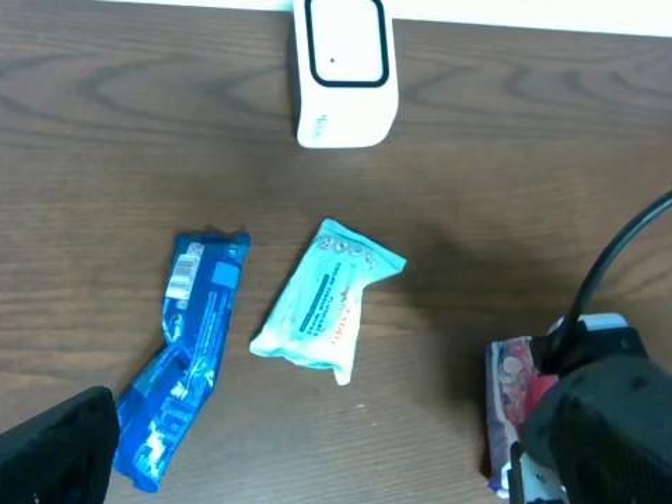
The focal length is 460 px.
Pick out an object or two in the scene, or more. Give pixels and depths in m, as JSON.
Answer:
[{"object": "teal packet", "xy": [325, 298], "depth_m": 0.348}, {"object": "scanner", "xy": [345, 72], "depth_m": 0.387}, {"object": "blue packet", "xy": [181, 357], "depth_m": 0.315}]

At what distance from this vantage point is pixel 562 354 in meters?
0.260

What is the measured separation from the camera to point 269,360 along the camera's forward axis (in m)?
0.362

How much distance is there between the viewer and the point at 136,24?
43.2cm

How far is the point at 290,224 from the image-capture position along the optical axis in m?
0.404

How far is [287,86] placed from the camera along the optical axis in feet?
1.479

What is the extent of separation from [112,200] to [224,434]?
20.8 centimetres

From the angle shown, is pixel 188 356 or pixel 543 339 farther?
pixel 188 356

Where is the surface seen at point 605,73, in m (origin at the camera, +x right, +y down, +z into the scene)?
(0.342, -0.227, 0.577)

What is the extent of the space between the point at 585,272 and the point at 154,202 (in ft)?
1.389

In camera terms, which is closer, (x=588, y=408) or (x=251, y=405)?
(x=588, y=408)

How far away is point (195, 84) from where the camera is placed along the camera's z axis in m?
0.426

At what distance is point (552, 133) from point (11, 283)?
1.790ft

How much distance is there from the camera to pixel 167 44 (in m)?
0.433

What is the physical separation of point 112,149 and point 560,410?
397 millimetres

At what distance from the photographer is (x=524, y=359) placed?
0.349 meters

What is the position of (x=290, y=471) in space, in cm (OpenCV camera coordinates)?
(-3.4, 16.5, 34.0)

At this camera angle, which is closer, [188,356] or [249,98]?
[188,356]
